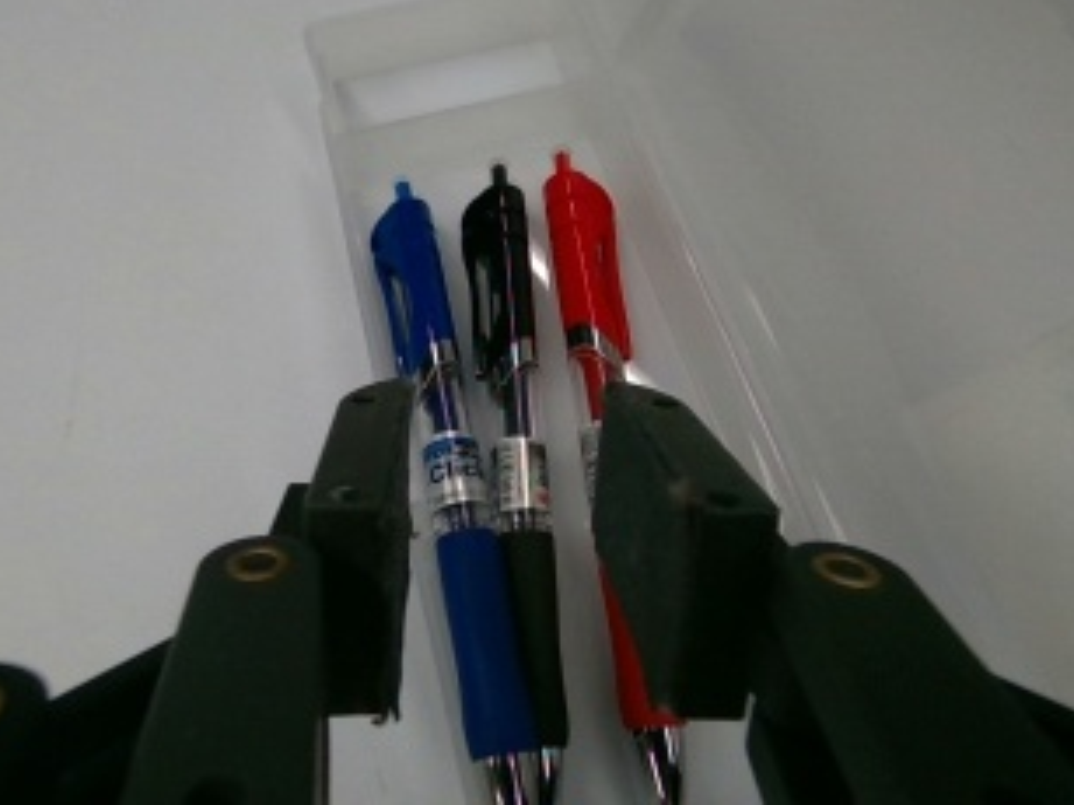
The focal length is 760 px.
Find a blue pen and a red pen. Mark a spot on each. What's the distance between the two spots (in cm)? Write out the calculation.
Blue pen: at (407, 253), depth ~ 17.8 cm
Red pen: at (575, 201), depth ~ 18.2 cm
Offset across the image ~ 4.2 cm
Depth offset = 18.2 - 17.8 = 0.4 cm
Straight-line distance = sqrt(offset across the image**2 + depth offset**2) = sqrt(4.2**2 + 0.4**2) = 4.2 cm
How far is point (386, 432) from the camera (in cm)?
9.0
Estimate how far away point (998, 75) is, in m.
0.20
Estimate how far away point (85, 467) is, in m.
0.17
